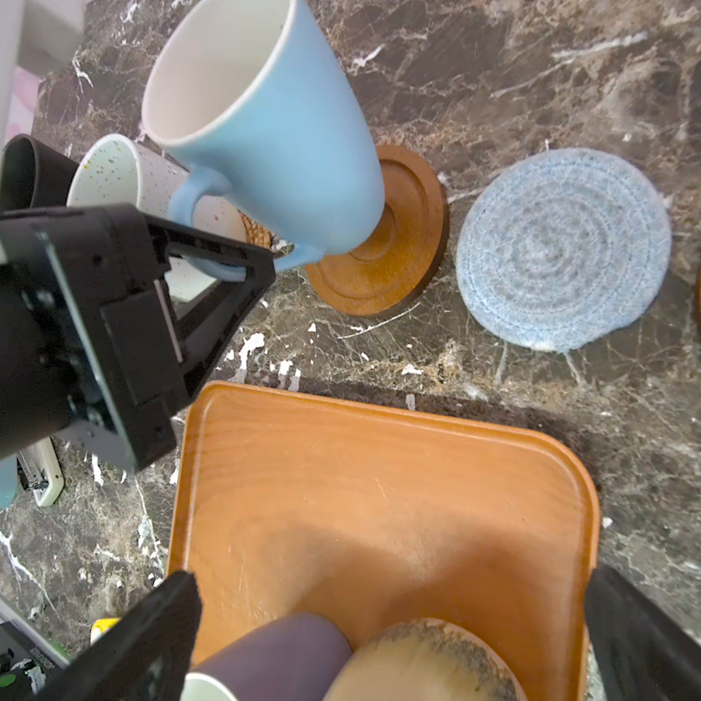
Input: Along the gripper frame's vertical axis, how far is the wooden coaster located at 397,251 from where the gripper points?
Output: 0.030 m up
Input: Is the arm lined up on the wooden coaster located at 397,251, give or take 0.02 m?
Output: nope
